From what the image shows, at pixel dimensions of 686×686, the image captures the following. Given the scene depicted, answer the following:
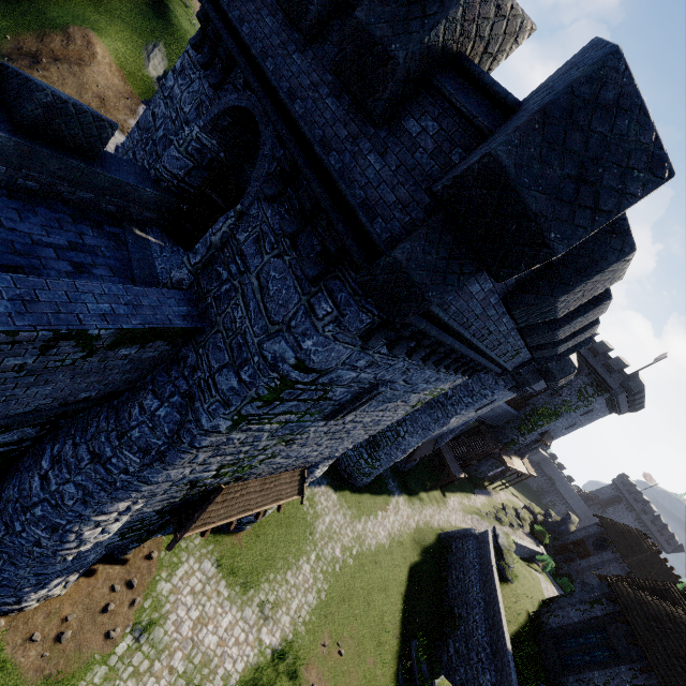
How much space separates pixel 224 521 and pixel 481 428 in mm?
37528

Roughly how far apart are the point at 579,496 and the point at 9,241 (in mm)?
95108

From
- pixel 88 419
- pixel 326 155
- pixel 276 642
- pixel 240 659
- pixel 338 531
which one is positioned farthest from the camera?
pixel 338 531

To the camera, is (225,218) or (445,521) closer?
(225,218)

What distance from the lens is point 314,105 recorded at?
552 centimetres

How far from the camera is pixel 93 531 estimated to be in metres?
8.33

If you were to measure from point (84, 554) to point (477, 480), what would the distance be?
1935 inches

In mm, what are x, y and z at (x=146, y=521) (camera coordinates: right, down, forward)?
(-6070, 5508, 10586)

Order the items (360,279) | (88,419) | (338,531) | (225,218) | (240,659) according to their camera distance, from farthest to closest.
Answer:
(338,531), (240,659), (88,419), (225,218), (360,279)

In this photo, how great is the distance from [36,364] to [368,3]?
6772 mm

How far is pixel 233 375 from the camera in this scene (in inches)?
245

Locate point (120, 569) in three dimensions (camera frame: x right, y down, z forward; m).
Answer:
(-7.97, 8.13, 12.30)

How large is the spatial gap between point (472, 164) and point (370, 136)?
1974 mm

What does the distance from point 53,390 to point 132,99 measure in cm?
3677

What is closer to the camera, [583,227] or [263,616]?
[583,227]

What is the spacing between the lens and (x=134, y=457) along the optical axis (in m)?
7.09

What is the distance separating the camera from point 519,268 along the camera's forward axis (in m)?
3.94

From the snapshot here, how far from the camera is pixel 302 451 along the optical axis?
11.8m

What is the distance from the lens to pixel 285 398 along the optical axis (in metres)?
6.77

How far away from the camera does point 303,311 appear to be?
18.3 ft

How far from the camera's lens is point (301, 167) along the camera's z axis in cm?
554

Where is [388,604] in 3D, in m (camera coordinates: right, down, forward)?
(2.88, 16.49, 21.67)

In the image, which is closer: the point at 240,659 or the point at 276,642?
the point at 240,659
